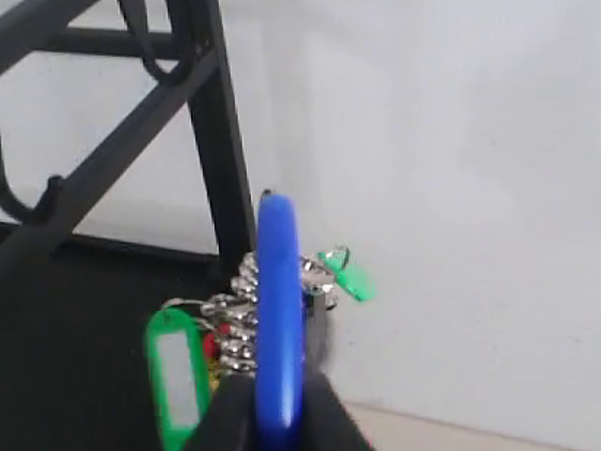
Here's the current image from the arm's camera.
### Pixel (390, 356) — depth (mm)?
519 mm.

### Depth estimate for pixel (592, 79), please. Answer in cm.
34.9 cm.

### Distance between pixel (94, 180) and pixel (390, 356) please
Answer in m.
0.310 m.

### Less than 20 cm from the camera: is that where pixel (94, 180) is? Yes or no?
No.

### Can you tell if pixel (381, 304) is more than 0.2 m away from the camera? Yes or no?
Yes.

